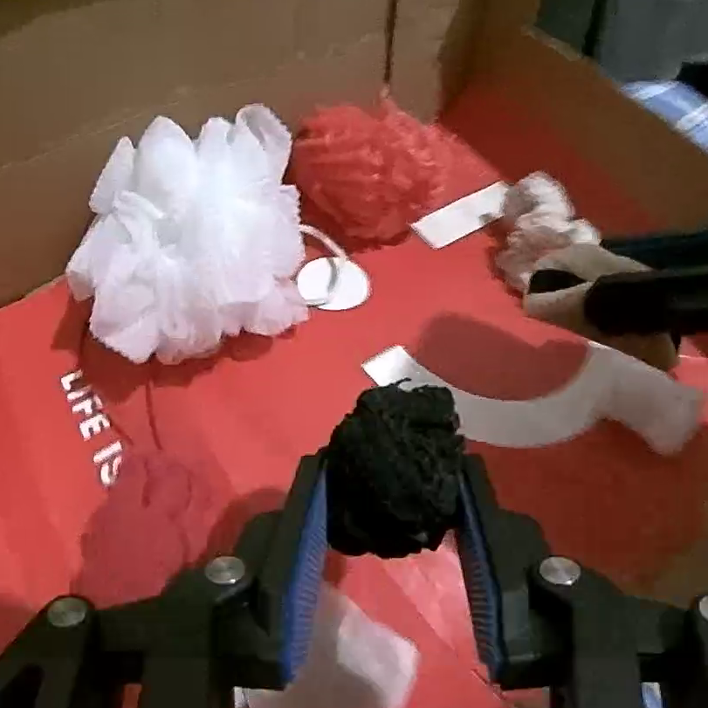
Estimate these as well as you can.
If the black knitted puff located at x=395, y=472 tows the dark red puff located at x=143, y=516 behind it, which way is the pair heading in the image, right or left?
right
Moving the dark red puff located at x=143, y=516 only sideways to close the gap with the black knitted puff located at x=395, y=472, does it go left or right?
right
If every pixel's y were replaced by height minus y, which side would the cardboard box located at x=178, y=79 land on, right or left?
left
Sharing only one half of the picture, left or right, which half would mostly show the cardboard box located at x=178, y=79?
left
